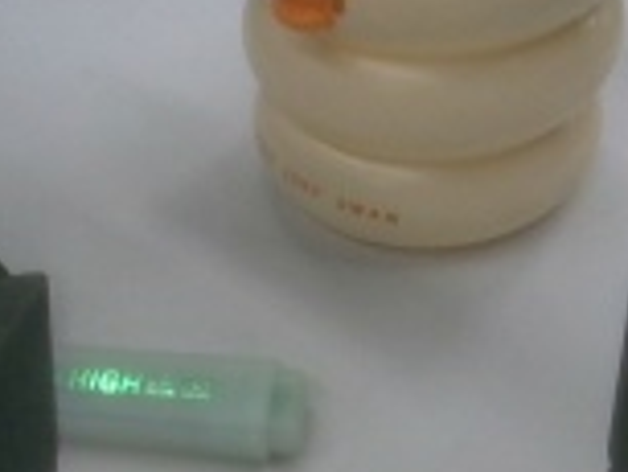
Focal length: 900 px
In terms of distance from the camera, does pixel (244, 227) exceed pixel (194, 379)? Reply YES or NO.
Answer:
YES
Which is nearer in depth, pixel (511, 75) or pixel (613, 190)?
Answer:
Pixel (511, 75)
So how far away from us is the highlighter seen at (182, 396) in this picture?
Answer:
Around 0.213m
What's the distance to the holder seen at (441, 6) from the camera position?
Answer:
Around 0.199m
